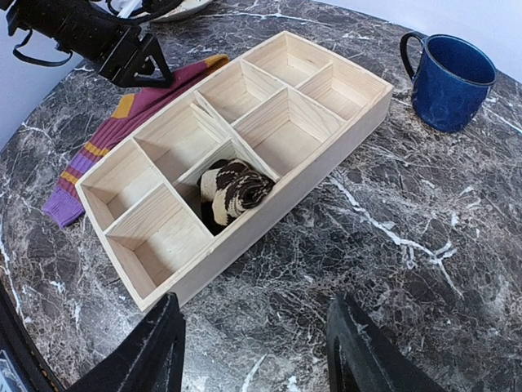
gripper axis vs the wooden tray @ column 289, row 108: inside 2 centimetres? Reply YES or NO.

NO

How far does the dark blue mug sit to either side of the jaws in centimeters? Count left as positive.

-18.7

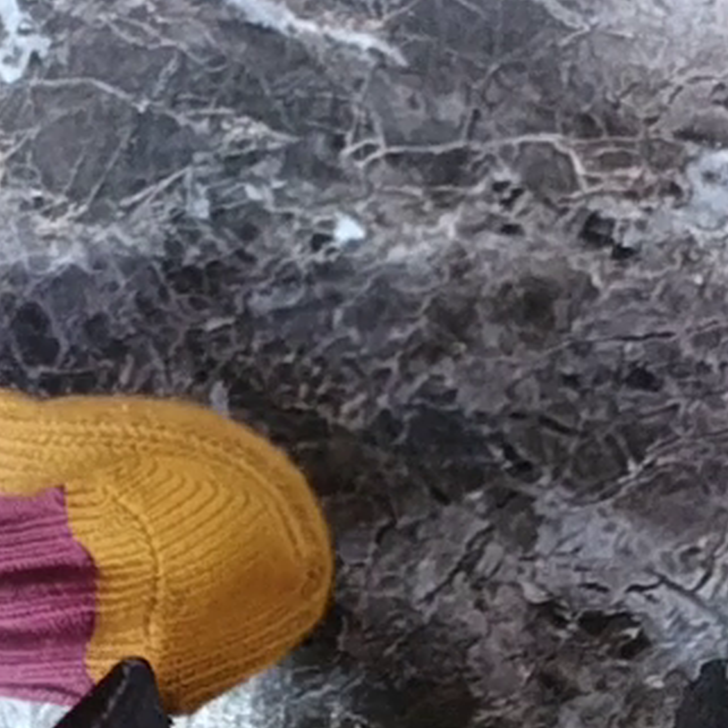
How far does the sock sit to either side of the jaws in centimeters? Use signs: + is left.

6.2

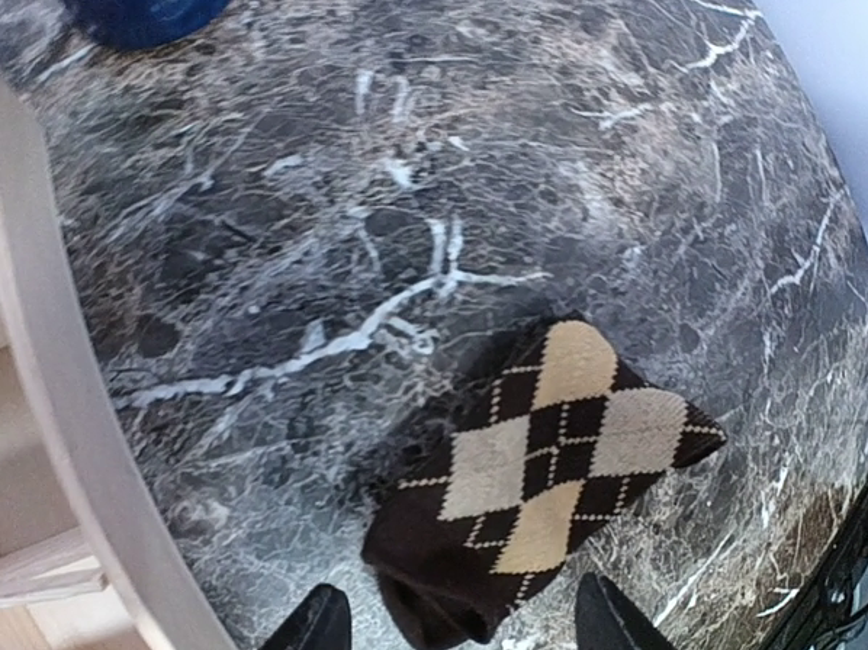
How far does the navy mug sit to either side of the jaws in centimeters? Use signs: + is left.

12.6

